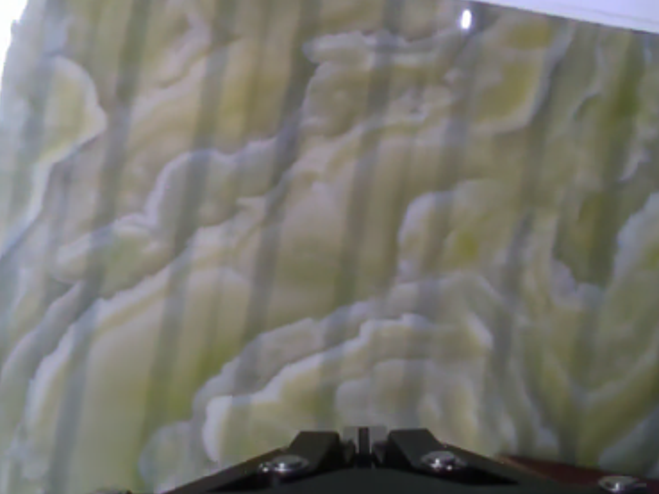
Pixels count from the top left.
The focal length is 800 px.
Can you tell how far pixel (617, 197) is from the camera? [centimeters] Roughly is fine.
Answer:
Around 38 centimeters.
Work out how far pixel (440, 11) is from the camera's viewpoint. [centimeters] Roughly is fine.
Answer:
38 centimeters.
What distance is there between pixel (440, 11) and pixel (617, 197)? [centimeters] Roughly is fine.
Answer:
That's roughly 12 centimeters.
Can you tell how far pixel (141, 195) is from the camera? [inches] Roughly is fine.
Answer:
Around 15 inches.
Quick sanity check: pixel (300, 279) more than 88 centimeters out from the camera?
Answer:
No
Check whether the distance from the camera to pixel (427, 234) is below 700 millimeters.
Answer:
Yes
